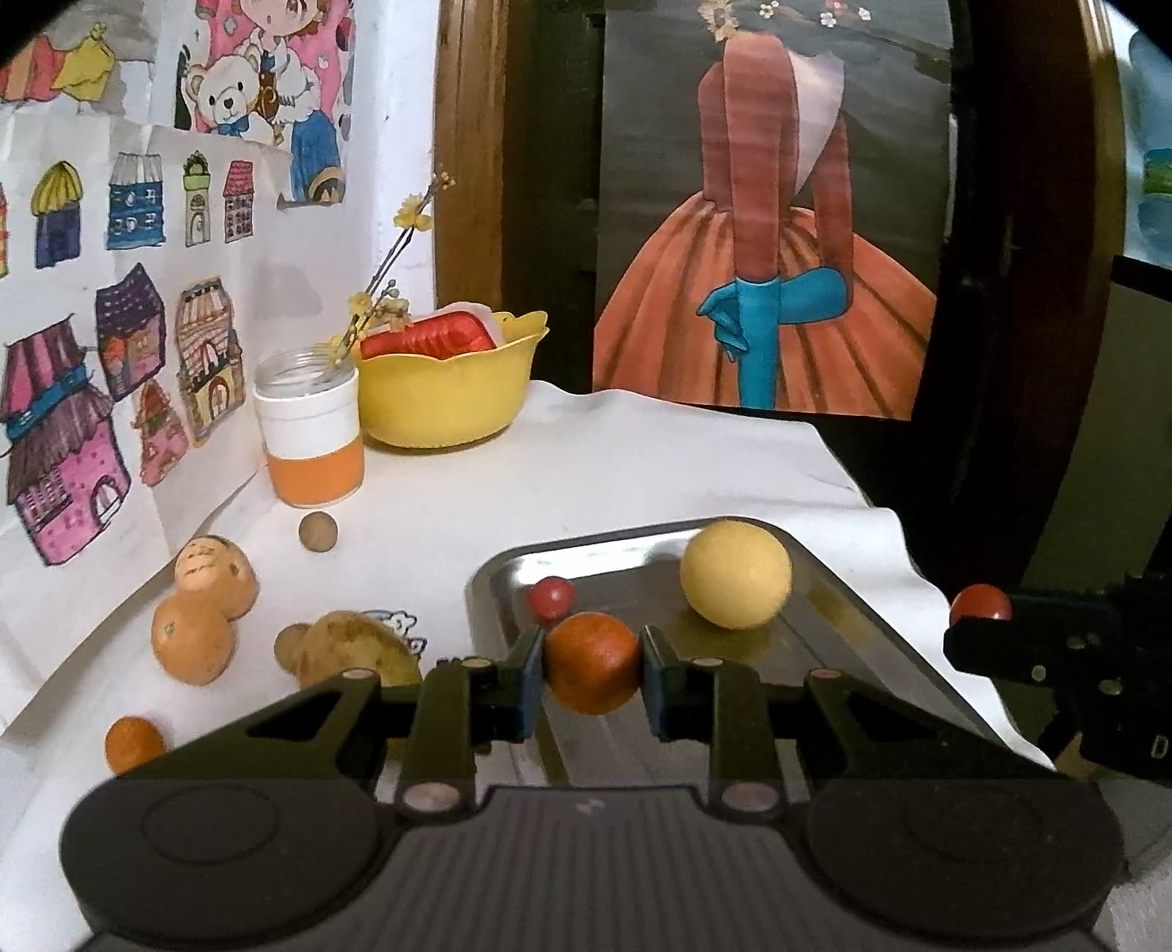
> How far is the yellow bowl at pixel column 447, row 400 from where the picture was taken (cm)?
Around 42.2 centimetres
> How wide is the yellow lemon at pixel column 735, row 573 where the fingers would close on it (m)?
Around 0.060 metres
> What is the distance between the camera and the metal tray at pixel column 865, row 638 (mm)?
Around 262 millimetres
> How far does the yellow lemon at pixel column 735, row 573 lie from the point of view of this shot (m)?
Around 0.261 metres
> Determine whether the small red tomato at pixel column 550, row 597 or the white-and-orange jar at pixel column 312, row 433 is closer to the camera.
The small red tomato
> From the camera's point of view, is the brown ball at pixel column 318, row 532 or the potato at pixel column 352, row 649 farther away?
The brown ball
